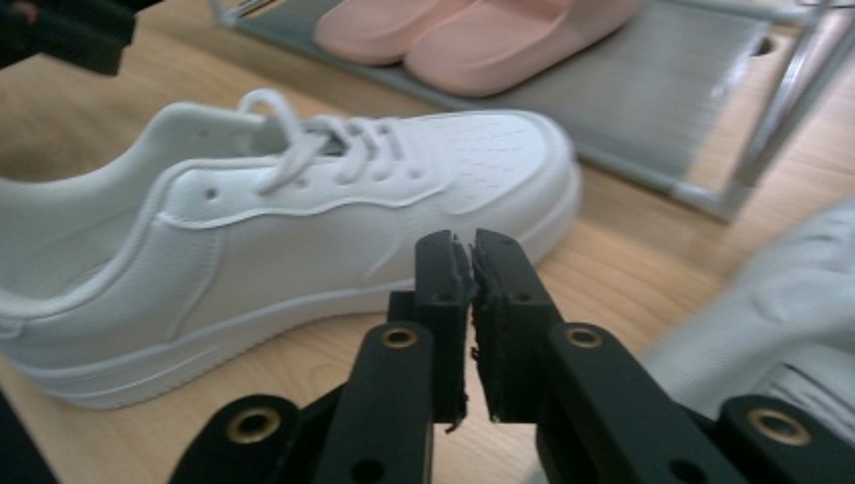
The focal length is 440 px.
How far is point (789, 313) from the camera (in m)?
0.100
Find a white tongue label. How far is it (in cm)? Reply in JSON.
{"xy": [791, 386], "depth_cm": 12.5}
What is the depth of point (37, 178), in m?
0.311
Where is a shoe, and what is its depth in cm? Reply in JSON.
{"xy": [238, 234], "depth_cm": 15.4}
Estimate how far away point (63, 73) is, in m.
0.405
